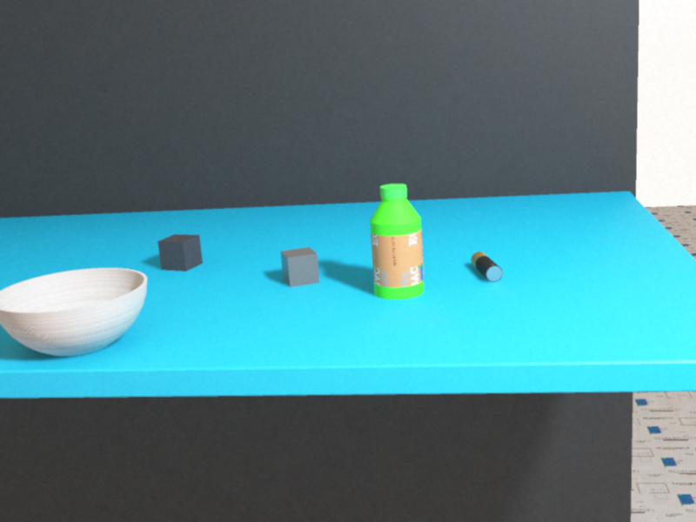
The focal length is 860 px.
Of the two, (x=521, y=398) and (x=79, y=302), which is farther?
(x=521, y=398)

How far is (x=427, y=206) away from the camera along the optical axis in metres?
1.489

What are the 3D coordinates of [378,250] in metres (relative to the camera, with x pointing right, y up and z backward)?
(0.034, 0.011, -0.986)

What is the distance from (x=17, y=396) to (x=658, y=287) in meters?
0.696

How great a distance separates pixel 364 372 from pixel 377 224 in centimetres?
22.6

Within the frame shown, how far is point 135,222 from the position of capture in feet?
5.038

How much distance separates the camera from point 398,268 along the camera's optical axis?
3.216ft

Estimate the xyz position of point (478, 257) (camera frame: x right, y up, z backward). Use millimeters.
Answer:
(162, 4, -1071)

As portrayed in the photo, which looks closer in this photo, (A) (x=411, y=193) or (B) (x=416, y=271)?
(B) (x=416, y=271)

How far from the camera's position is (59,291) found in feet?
3.177

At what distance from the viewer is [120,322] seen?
872mm

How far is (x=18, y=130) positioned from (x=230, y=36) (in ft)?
1.470

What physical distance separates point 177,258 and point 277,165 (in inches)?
17.14

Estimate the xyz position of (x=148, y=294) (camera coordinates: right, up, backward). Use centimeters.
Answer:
(-25.2, -4.2, -108.4)

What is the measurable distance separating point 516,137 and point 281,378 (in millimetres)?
834

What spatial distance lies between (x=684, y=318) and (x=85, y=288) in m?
0.647

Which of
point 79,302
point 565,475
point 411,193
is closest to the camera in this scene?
point 79,302

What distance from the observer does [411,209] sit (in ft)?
3.226

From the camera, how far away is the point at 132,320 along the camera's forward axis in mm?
896

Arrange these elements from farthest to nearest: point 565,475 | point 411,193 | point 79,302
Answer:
point 565,475, point 411,193, point 79,302

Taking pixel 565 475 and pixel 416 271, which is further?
pixel 565 475

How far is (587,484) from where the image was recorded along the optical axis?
5.419ft

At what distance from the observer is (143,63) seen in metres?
1.549
